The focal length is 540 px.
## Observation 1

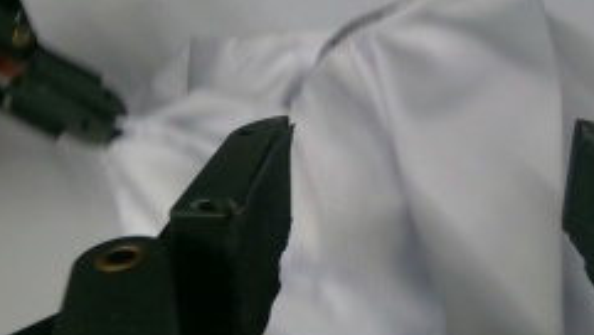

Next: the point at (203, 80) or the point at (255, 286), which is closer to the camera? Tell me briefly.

Going with the point at (255, 286).

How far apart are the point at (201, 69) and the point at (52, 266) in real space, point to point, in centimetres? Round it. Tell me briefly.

Looks like 11 cm.

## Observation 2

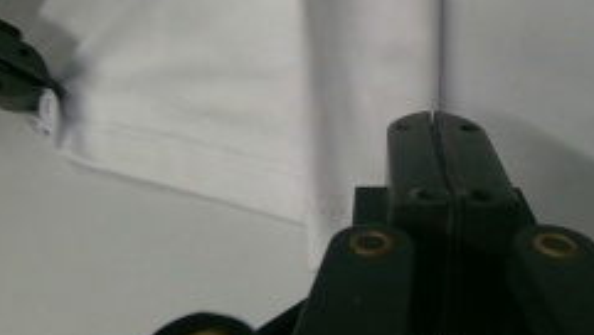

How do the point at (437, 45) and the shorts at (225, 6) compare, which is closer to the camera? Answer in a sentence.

I'd say the point at (437, 45).

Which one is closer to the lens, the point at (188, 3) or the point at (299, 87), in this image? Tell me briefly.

Should be the point at (299, 87).

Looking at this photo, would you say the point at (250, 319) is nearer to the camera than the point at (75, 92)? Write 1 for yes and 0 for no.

1

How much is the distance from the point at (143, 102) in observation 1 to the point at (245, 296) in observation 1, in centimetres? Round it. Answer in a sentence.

That's roughly 23 cm.

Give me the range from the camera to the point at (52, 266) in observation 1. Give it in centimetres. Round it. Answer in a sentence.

I'd estimate 26 cm.

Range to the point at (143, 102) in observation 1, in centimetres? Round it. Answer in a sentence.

I'd say 28 cm.

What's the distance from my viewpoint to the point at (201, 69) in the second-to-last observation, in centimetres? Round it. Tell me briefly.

27 cm or so.

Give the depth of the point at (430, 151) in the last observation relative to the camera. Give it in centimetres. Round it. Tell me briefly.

Somewhere near 9 cm.

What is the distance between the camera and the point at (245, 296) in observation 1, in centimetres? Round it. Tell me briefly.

Maybe 7 cm.

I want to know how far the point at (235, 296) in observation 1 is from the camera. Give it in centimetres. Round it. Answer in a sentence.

The camera is 7 cm from the point at (235, 296) in observation 1.

